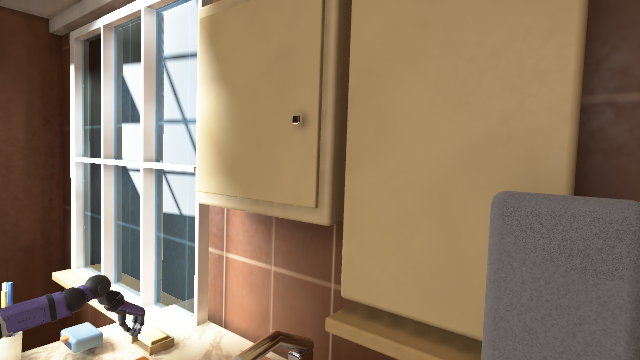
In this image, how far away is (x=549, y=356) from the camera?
599 millimetres

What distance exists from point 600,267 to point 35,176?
3.329 meters

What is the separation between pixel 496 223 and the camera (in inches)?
25.37

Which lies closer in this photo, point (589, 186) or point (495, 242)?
point (495, 242)

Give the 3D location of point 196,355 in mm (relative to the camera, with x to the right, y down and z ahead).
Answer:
(-460, 654, 1375)

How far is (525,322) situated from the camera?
0.619 meters

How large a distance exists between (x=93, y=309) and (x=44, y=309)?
70.33 inches

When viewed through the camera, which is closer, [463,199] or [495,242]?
[495,242]

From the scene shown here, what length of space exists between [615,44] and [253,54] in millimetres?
952

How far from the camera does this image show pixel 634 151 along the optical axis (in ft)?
2.592

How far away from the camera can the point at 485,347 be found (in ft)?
2.179

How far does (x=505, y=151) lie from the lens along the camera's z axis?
0.771 meters

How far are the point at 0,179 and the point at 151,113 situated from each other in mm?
1586

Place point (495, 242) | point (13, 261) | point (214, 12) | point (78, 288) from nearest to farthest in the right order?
point (495, 242)
point (78, 288)
point (214, 12)
point (13, 261)

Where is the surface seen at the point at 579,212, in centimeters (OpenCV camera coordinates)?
(40.1, 5.0, 56.9)

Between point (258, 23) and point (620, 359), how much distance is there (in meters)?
1.181

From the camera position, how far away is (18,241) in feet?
8.751

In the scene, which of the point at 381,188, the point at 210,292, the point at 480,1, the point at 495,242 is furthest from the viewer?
the point at 210,292

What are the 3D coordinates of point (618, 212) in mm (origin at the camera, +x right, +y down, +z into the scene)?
(439, 48, 542)

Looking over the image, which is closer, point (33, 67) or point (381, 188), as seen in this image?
point (381, 188)

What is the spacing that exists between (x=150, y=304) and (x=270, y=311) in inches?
31.81

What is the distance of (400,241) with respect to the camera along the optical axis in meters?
0.924

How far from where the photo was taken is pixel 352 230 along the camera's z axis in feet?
3.315
